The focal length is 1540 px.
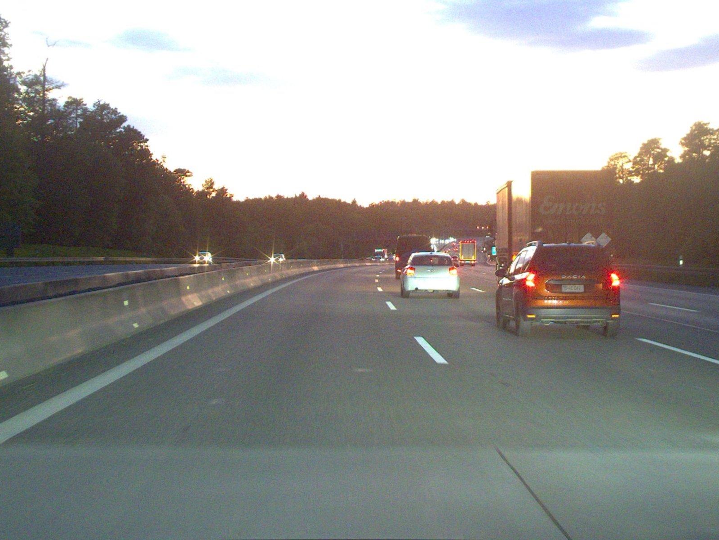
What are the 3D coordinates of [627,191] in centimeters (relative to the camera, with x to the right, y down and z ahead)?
(800, -232, 4605)

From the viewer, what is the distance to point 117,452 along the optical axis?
37.9ft

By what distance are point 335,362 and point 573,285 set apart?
5039 mm

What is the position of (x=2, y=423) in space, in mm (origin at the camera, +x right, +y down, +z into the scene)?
(-3120, 1326, 13404)

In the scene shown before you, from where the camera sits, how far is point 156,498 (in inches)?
377

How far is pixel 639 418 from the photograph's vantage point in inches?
569

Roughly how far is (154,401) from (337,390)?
231cm

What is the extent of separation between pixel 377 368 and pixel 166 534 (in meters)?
12.1

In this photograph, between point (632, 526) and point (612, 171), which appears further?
point (612, 171)

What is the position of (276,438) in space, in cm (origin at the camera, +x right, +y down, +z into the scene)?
(-68, 137, 1256)

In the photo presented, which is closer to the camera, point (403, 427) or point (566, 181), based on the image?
point (403, 427)

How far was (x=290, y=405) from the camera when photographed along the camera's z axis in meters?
15.2

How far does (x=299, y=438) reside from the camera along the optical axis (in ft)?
41.0

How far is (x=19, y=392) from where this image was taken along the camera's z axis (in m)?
16.4

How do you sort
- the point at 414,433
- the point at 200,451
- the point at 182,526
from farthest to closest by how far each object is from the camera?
the point at 414,433 → the point at 200,451 → the point at 182,526

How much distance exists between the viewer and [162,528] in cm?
855

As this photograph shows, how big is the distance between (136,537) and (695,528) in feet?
10.3

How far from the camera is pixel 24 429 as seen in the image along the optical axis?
13.0 m

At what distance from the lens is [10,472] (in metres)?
10.6

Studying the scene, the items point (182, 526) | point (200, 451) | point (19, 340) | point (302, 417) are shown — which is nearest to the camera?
point (182, 526)

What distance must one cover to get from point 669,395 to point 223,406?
16.6ft

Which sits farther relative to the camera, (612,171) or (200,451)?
(612,171)

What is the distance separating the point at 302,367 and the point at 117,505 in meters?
10.8
